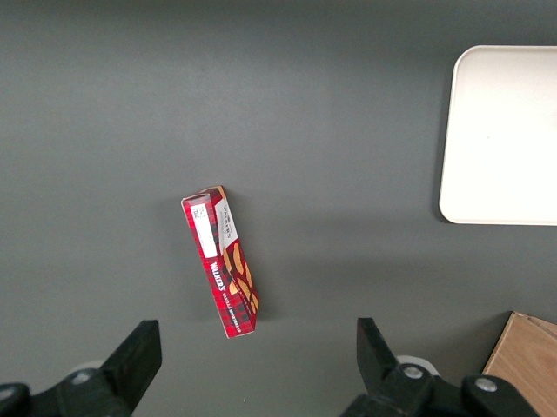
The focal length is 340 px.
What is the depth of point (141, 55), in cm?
50.6
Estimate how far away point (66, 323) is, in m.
0.603
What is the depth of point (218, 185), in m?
0.545
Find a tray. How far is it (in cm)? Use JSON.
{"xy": [505, 130], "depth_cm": 51.4}
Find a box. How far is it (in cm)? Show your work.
Pixel: (222, 261)
Edges: (201, 192), (248, 333)
Size in the image = √((248 - 201)² + (333 - 192)²) = 149 px
Real size ≈ 22.0 cm
Distance from the camera = focal length · real size / size in the image = 340 · 22.0 / 149 = 50.2 cm
